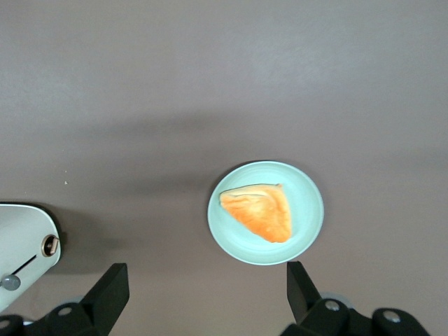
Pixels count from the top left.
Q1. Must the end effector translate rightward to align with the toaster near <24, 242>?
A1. no

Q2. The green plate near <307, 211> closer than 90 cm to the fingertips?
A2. yes

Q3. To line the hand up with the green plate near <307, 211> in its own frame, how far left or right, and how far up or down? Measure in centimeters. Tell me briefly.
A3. You'd move 15.2 cm right and 6.4 cm down.

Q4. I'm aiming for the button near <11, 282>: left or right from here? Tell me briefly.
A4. The button near <11, 282> is positioned to the gripper's left.

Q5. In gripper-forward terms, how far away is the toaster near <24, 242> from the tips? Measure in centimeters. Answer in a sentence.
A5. Depth-wise, along the approach, the toaster near <24, 242> lies in front of the fingers by 26.7 cm.

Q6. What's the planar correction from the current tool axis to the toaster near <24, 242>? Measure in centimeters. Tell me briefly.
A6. Go 32.1 cm left and 10.2 cm down.

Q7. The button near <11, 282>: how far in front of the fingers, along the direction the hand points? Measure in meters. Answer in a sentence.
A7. Depth-wise, along the approach, the button near <11, 282> lies in front of the fingers by 0.212 m.

